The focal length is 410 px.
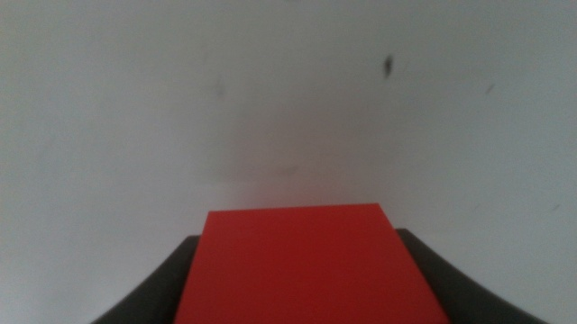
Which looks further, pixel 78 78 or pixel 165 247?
pixel 165 247

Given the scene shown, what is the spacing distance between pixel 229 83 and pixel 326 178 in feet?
0.15

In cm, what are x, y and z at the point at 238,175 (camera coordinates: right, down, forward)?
(-1.8, 0.4, 13.3)

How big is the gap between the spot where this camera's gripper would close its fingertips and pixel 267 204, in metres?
0.03

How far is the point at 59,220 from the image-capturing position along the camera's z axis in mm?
132

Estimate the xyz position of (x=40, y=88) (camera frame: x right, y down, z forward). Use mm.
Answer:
(-72, -22, 117)

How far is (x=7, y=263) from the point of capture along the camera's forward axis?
0.441ft

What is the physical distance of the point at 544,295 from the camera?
16.4 cm

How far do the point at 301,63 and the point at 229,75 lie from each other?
0.02 meters

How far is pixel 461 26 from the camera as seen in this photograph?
12.3 centimetres

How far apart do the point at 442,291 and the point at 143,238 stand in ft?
0.32

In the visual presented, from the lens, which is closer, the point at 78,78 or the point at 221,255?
the point at 221,255

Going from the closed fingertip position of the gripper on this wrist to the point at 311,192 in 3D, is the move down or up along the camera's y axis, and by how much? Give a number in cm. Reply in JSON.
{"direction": "up", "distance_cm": 1.9}

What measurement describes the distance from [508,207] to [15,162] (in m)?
0.16

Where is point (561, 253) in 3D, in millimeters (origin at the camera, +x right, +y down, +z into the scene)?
(103, 34, 157)

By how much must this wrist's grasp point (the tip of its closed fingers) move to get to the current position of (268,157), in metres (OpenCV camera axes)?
(-0.012, -0.031, 0.013)

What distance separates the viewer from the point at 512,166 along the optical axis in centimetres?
14.2

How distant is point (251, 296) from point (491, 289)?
0.387 ft

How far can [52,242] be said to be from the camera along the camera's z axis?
0.439 feet

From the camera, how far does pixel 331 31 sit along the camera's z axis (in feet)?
0.39

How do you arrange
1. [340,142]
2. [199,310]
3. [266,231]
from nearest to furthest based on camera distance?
[199,310] → [266,231] → [340,142]

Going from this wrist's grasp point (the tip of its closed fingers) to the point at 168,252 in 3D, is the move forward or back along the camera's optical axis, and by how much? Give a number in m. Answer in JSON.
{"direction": "forward", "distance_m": 0.021}

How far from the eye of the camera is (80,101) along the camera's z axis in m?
0.12

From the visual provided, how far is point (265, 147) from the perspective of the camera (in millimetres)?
130

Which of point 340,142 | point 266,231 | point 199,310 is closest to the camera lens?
point 199,310

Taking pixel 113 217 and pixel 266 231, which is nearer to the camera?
pixel 266 231
